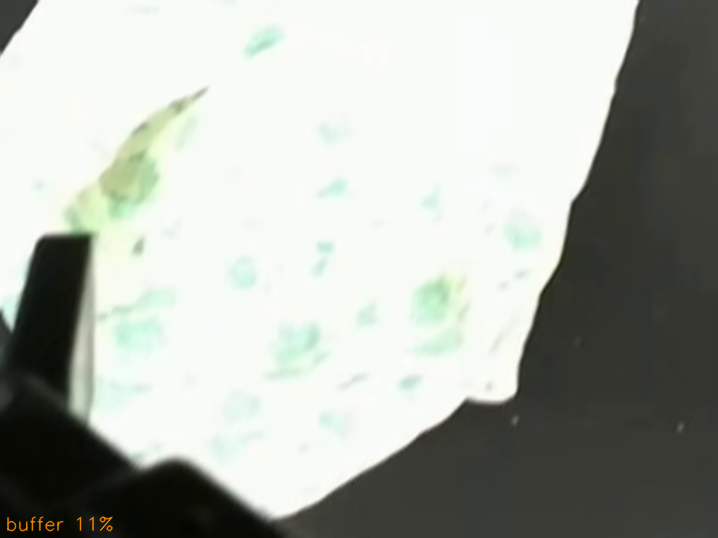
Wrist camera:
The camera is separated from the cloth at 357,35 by 32 cm.
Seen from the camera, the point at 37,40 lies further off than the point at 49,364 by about 20 cm.
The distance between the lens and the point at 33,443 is 11 cm.
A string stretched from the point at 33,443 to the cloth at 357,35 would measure 22 cm.
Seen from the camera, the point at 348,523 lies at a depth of 41 cm.
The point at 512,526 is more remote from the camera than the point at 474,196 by 8 cm.
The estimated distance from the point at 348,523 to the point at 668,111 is 16 cm.
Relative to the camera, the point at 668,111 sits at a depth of 35 cm.
